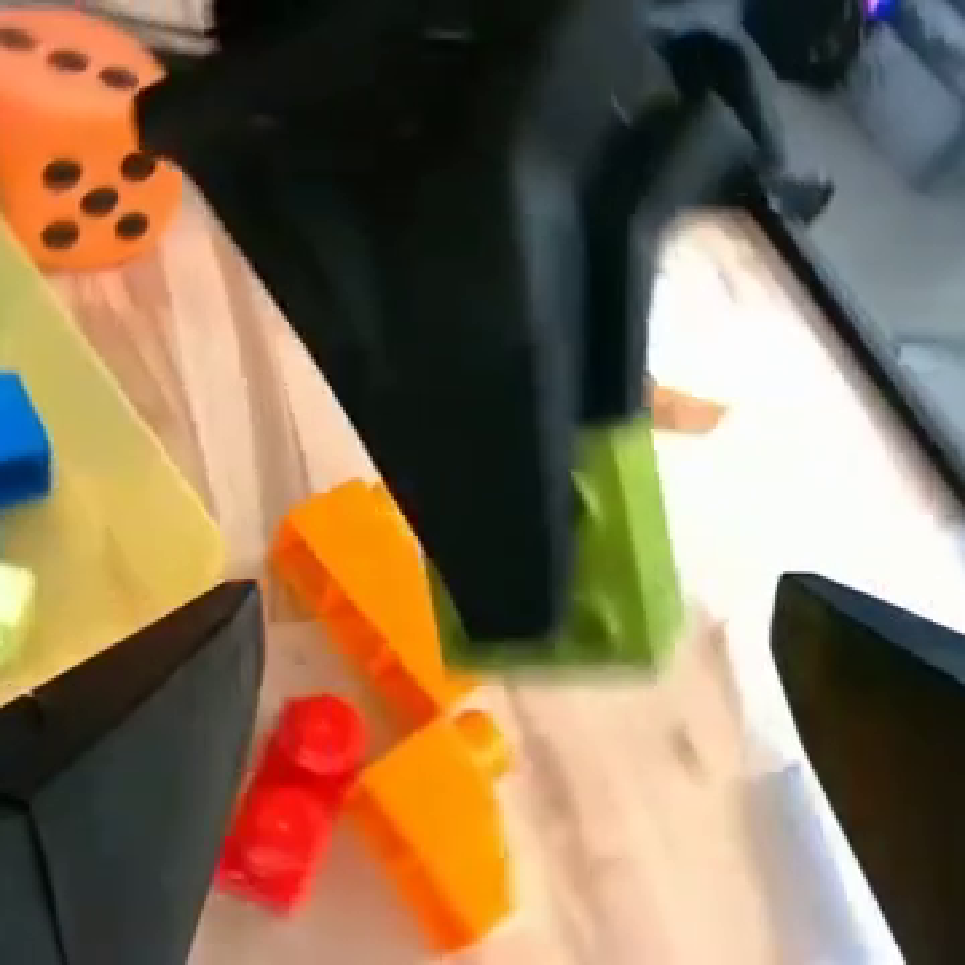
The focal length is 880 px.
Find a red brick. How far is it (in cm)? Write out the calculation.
Pixel: (285, 789)
Edge pixels: (253, 899), (337, 696)
Span in the image = sqrt((337 - 253)^2 + (899 - 696)^2) = 220 px
True span: about 6.5 cm
Depth = focal length * true span / span in the image = 880 * 6.5 / 220 = 26.0 cm
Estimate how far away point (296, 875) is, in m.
0.26
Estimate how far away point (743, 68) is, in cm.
15.9
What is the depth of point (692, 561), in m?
0.43
